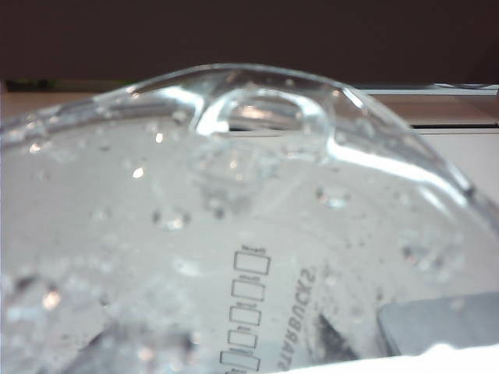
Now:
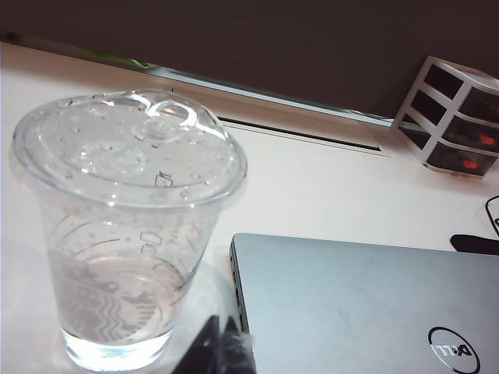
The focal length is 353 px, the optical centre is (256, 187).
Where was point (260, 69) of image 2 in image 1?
[323, 59]
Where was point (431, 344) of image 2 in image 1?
out of view
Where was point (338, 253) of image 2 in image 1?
out of view
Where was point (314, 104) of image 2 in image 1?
[396, 86]
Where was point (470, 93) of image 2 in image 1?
out of view
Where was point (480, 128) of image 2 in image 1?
out of view
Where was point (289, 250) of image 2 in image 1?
[478, 323]
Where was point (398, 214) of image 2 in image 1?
out of view
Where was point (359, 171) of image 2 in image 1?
[491, 160]
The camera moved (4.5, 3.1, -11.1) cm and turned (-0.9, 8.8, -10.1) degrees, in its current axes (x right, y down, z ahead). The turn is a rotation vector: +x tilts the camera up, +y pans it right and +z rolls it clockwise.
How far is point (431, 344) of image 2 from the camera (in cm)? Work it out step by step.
Same point in image 1: out of view, so can't triangulate
Estimated depth ≈ 27.3 cm
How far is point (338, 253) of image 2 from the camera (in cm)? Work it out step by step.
Same point in image 1: out of view, so can't triangulate
Estimated depth ≈ 33.2 cm
